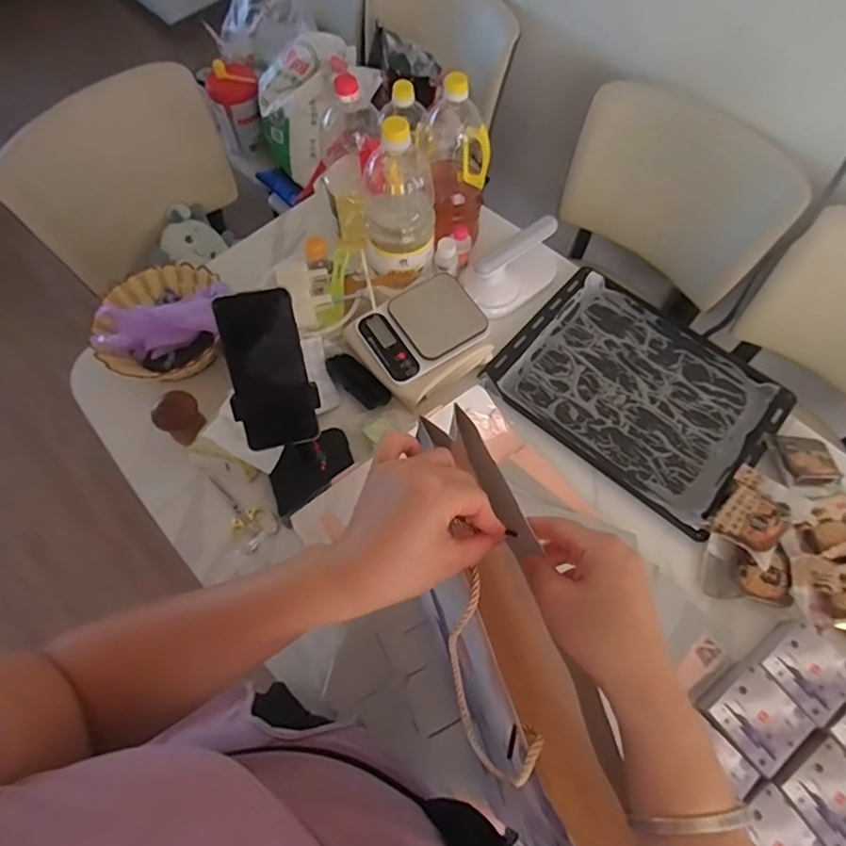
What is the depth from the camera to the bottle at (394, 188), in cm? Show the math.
Opposite edges: (391, 115), (401, 280)
Real size across the view ≈ 24.8 cm
Apparent size = √((401 - 391)² + (280 - 115)²) = 165 px
Focal length ≈ 550 px
Distance from the camera = focal length · real size / apparent size = 550 · 24.8 / 165 = 82.7 cm
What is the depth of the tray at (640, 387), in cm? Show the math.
Opposite edges: (532, 317), (754, 465)
Real size across the view ≈ 42.2 cm
Apparent size = √((754 - 532)² + (465 - 317)²) = 267 px
Distance from the camera = focal length · real size / apparent size = 550 · 42.2 / 267 = 86.9 cm
